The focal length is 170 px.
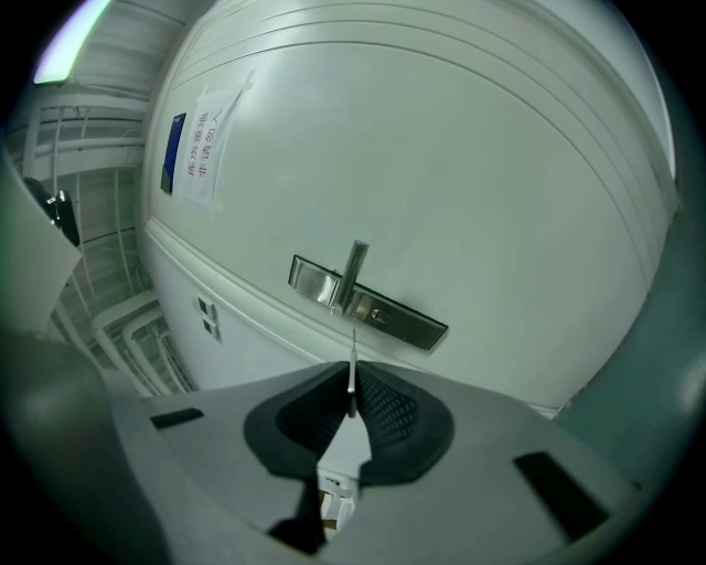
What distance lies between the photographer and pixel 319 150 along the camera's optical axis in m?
0.237

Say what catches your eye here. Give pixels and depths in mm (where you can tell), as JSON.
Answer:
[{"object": "thin silver metal key", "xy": [351, 377]}, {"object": "straight steel lever handle", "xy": [351, 274], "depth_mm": 231}]

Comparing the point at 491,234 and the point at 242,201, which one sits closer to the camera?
the point at 491,234

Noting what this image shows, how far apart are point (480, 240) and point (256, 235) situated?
1.396 ft

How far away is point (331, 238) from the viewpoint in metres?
0.288

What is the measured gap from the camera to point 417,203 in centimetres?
23.3

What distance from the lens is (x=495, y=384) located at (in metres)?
0.303

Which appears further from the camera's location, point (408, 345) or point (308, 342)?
point (308, 342)

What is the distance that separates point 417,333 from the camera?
302 millimetres

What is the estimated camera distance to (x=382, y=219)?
0.835 feet

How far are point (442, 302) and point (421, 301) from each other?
0.125ft

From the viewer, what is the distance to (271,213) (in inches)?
11.79

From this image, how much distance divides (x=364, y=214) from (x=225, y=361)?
0.871 meters

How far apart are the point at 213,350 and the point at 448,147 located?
3.520ft

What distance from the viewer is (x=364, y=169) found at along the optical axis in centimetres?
23.4

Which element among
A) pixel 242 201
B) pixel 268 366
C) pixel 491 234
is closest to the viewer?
pixel 491 234

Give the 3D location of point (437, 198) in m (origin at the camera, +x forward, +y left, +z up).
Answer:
(0.222, -0.127, 0.122)

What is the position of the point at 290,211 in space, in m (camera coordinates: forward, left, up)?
(0.288, 0.117, 0.126)
